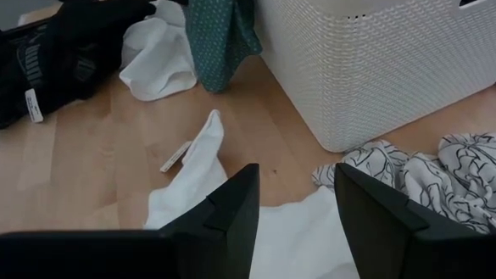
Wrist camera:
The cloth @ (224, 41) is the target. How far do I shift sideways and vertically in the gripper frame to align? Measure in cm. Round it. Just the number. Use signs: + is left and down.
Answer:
7, -4
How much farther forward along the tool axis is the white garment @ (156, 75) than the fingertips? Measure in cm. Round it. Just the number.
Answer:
35
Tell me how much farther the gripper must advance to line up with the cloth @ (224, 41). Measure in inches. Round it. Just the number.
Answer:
10
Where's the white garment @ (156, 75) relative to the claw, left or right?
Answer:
left
